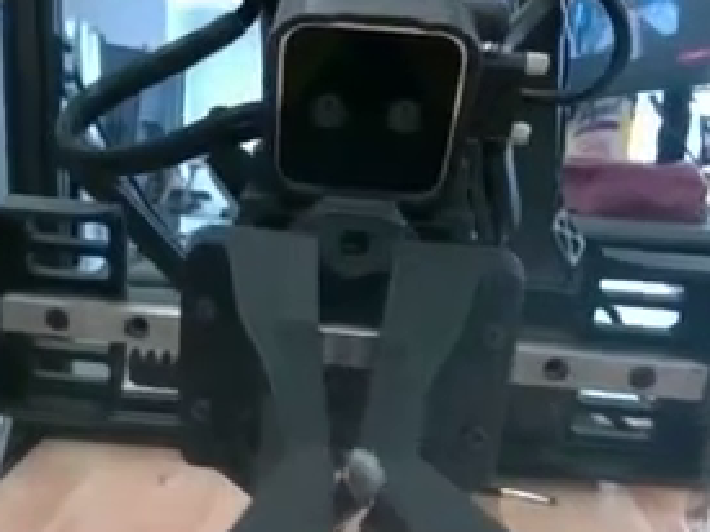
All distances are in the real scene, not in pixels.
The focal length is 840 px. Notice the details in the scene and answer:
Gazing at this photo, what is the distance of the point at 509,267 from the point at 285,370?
0.191 ft

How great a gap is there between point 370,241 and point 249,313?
0.04 metres

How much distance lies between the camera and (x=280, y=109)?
21.1cm

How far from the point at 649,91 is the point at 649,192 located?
11.2 centimetres

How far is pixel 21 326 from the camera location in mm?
206

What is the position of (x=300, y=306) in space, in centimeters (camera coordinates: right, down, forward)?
(-1.2, 0.9, 17.9)

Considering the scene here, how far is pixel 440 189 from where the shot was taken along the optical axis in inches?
8.62

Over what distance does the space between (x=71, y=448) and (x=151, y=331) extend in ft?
1.43

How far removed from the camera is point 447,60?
20.3 centimetres

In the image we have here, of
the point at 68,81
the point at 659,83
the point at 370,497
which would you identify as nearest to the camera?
the point at 370,497

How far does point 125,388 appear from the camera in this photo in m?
0.22

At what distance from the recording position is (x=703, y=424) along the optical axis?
21.4 centimetres

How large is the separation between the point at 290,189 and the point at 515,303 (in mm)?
65

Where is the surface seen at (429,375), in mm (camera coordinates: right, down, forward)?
(14, 22, 168)

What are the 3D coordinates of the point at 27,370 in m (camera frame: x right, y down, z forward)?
(-0.086, 0.027, 0.212)

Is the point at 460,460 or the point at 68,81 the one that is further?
the point at 68,81

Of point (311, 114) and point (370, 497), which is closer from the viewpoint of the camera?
point (370, 497)

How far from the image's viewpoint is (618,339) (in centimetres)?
21.7

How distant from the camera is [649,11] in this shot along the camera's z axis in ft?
3.24

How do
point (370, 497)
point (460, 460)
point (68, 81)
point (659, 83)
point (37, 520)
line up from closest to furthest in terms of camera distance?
point (370, 497) → point (460, 460) → point (37, 520) → point (68, 81) → point (659, 83)

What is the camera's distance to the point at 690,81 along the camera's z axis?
92.3 cm

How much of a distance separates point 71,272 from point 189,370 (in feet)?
0.16

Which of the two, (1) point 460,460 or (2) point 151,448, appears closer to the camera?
(1) point 460,460
